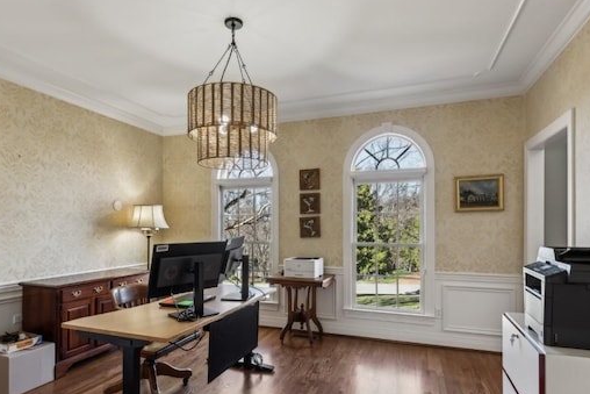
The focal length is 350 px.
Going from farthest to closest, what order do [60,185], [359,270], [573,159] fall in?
[359,270], [60,185], [573,159]

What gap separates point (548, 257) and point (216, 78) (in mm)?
3156

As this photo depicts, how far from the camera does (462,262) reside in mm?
3886

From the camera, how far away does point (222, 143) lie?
103 inches

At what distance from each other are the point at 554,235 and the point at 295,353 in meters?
2.88

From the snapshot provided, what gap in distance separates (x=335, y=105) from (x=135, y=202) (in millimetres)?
2884

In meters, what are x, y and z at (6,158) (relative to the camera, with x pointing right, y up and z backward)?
(-2.64, 0.35, -3.17)

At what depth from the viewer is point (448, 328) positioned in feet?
12.7

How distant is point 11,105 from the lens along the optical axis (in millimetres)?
3245

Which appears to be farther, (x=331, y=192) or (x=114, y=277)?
(x=331, y=192)

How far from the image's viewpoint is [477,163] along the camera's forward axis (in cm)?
390

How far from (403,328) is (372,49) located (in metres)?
2.98

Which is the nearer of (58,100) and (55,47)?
(55,47)

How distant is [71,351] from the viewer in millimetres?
3108

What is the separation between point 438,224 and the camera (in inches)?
157

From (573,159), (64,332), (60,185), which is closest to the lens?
(573,159)

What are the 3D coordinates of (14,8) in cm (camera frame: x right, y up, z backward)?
(-194, 129, -245)

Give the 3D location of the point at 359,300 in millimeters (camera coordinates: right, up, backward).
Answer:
(787, -1275, -4273)

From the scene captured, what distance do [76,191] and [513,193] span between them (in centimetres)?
471

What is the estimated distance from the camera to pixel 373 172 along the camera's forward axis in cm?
426

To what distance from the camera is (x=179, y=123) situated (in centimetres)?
502

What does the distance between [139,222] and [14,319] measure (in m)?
1.60

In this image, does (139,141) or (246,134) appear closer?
(246,134)
